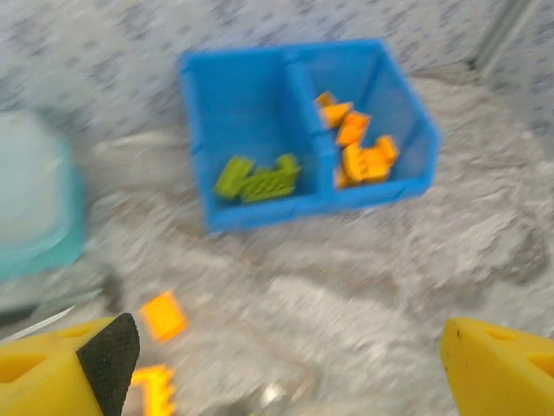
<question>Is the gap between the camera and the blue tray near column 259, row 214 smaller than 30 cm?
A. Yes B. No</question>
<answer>B. No</answer>
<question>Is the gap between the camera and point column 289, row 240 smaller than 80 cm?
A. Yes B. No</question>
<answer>A. Yes</answer>
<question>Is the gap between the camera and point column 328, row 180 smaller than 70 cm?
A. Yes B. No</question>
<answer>A. Yes</answer>
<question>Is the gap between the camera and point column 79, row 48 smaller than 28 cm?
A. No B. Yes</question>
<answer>A. No</answer>
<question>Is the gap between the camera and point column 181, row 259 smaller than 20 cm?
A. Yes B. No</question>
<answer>B. No</answer>
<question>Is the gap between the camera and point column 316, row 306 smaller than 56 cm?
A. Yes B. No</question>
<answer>A. Yes</answer>
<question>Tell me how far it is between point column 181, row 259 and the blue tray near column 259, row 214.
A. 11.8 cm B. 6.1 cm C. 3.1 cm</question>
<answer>A. 11.8 cm</answer>
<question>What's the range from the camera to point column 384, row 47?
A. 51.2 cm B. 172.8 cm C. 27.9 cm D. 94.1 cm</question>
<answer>A. 51.2 cm</answer>
